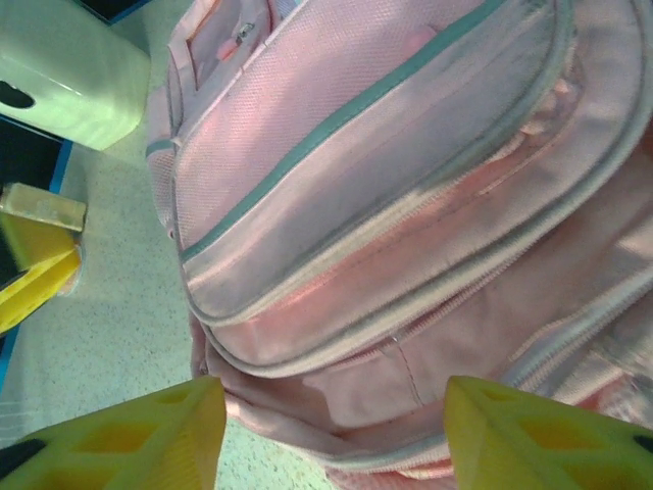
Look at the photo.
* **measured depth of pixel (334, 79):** 19 cm
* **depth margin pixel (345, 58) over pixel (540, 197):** 6 cm
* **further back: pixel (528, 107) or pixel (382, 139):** pixel (382, 139)
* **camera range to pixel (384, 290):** 16 cm
